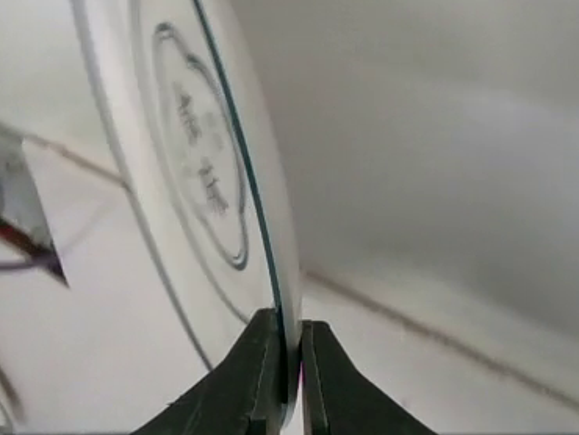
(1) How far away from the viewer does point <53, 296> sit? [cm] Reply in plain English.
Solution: The depth is 51.0cm.
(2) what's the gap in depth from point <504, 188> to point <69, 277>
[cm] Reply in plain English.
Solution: Close to 26.5cm.
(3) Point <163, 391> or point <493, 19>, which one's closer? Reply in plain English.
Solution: The closer one is point <493, 19>.
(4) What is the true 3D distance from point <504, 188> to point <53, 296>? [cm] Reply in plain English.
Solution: It comes to 41.8cm.
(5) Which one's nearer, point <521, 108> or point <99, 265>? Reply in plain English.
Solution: Point <521, 108>, I think.
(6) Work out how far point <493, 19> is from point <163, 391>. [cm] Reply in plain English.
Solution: Around 36.9cm.
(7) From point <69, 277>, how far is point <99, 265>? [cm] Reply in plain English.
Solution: Roughly 5.7cm.
